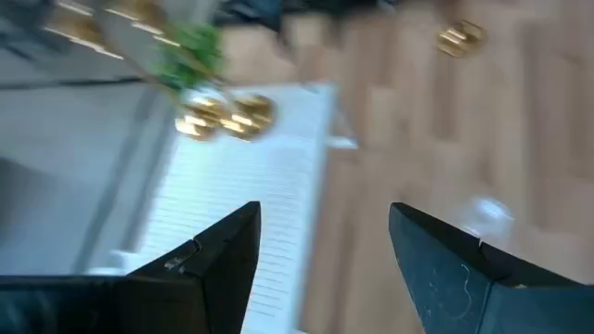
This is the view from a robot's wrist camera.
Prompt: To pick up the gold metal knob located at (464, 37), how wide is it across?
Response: ~72 mm

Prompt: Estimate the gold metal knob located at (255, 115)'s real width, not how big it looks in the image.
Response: ~66 mm

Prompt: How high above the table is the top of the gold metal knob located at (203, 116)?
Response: ~169 mm

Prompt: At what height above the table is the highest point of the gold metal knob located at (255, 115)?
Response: ~157 mm

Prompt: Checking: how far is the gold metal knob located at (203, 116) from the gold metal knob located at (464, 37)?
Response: ~445 mm

